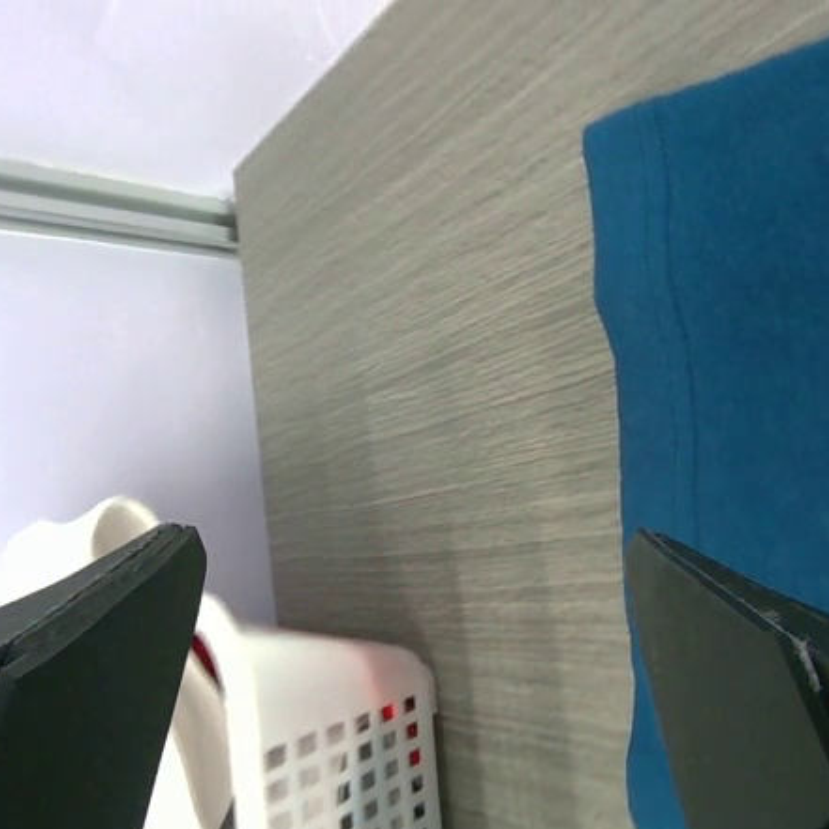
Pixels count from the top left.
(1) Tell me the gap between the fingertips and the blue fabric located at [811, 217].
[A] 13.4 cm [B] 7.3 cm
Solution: A
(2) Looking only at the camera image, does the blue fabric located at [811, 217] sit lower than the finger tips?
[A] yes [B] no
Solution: B
